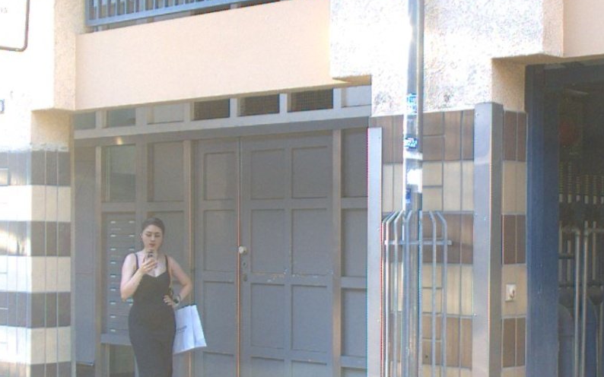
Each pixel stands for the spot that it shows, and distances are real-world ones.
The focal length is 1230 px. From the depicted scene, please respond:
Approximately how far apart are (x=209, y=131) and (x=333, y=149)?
4.37 feet

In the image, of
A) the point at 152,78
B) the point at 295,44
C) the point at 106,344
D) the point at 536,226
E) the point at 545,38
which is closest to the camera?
the point at 545,38

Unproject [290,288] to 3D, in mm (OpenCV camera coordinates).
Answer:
(-85, 706, 9109)

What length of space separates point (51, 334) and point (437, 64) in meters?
3.97

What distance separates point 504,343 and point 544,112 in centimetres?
119

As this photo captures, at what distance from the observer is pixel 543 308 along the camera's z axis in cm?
634

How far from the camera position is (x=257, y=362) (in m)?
9.31

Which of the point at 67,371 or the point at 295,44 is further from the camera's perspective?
the point at 67,371

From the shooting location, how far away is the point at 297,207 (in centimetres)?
906

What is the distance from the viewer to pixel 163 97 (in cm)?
817

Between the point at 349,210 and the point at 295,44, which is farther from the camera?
the point at 349,210

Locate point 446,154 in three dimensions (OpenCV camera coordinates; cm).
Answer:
(74, -17, 628)

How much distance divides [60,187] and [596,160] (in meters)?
3.92

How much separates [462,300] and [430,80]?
112cm

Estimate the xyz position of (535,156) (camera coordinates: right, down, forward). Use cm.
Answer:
(121, -16, 633)

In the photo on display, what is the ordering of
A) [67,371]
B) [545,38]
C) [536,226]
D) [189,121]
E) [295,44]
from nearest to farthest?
[545,38] < [536,226] < [295,44] < [67,371] < [189,121]

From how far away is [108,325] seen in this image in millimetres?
10614

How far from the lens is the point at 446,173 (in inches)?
249

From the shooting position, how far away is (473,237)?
243 inches

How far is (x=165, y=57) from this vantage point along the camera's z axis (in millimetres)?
8166

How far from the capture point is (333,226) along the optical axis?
29.0ft

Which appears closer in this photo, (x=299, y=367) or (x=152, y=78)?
(x=152, y=78)

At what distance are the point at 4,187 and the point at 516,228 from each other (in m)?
4.35
